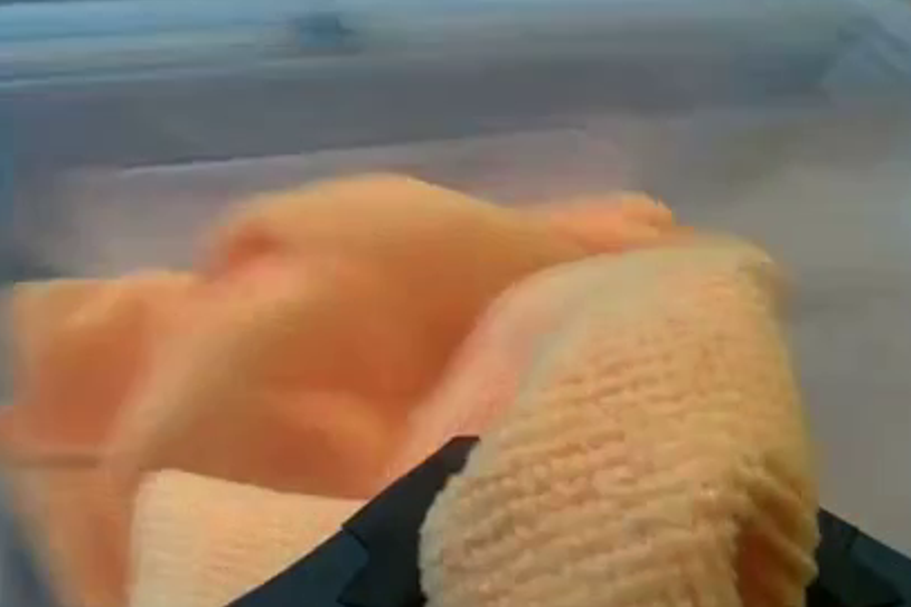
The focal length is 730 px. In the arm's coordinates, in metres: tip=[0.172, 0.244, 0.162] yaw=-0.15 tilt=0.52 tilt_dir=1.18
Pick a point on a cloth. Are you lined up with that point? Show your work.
Cloth: pixel (681, 596)
Going straight down, the gripper lands at: (487, 467)
Offset right in the picture ≈ -0.003 m
Offset up in the picture ≈ -0.009 m
Picture right, in the arm's axes = (cos(yaw), sin(yaw)) = (cos(-0.15), sin(-0.15)) = (0.989, -0.149)
Picture up, in the arm's axes = (-sin(yaw), cos(yaw)) = (0.149, 0.989)
Move = offset right · picture right + offset up · picture up = -0.003 · (0.989, -0.149) + (-0.009) · (0.149, 0.989) = (-0.004, -0.008) m
Target = tip + move = (0.172, 0.244) + (-0.004, -0.008) = (0.168, 0.236) m
Length of the move = √((-0.004)² + (-0.008)²) = 0.009 m
Lined up (within 0.02 m)? 0.009 < 0.02, so yes
